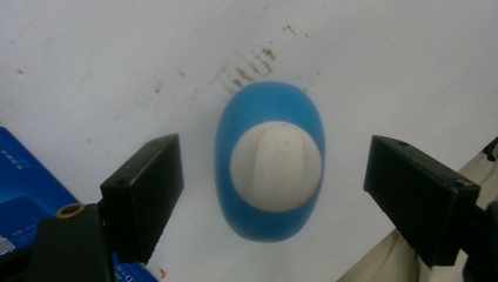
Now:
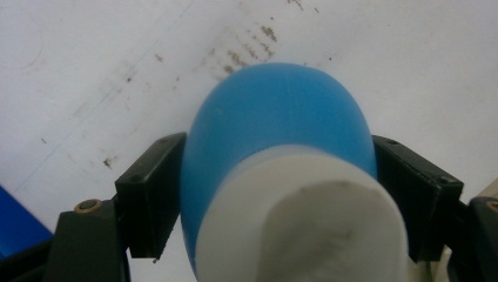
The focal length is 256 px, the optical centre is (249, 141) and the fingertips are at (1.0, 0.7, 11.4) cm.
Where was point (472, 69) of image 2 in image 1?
[435, 81]
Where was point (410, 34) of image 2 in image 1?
[382, 53]
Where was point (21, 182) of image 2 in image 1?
[70, 174]
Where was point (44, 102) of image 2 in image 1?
[90, 109]
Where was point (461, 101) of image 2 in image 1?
[426, 107]
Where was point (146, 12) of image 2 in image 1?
[171, 38]
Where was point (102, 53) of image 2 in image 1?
[137, 70]
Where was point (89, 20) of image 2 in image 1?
[128, 45]
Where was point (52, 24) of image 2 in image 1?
[99, 48]
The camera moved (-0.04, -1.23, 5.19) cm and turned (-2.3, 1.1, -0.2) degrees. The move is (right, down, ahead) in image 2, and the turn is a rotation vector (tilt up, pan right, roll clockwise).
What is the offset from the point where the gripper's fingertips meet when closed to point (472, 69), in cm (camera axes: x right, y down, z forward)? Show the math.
Match in image 1: (435, 81)
Lens distortion: small
Corrected for the turn = (435, 81) rotated by (2.3, -1.1, 0.2) degrees = (430, 72)
Disparity in x = 430 - 472 = -42 px
Pixels from centre = 430 - 249 = 181 px
Depth = (focal length * move right - pixels from centre * move ahead) / disparity = (256 * (-0.04) - 181 * 5.19) / (-42) = (-10.24 - 939.39) / (-42) = -949.63 / (-42) = 22.6 cm
Right of the camera ~ 20.0 cm
Down from the camera ~ -6.4 cm
Offset = (right, down, depth) - fingertips = (20.0, -6.4, 22.6) - (1.0, 0.7, 11.4) = (19.0, -7.1, 11.2) cm
Between the fingers? no
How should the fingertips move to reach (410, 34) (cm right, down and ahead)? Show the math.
Match in image 1: (382, 53)
Lens distortion: small
Corrected for the turn = (382, 53) rotated by (2.3, -1.1, 0.2) degrees = (378, 43)
Disparity in x = 378 - 410 = -32 px
Pixels from centre = 378 - 249 = 129 px
Depth = (focal length * move right - pixels from centre * move ahead) / disparity = (256 * (-0.04) - 129 * 5.19) / (-32) = (-10.24 - 669.51) / (-32) = -679.75 / (-32) = 21.2 cm
Right of the camera ~ 13.5 cm
Down from the camera ~ -8.9 cm
Offset = (right, down, depth) - fingertips = (13.5, -8.9, 21.2) - (1.0, 0.7, 11.4) = (12.5, -9.6, 9.8) cm
Between the fingers? no
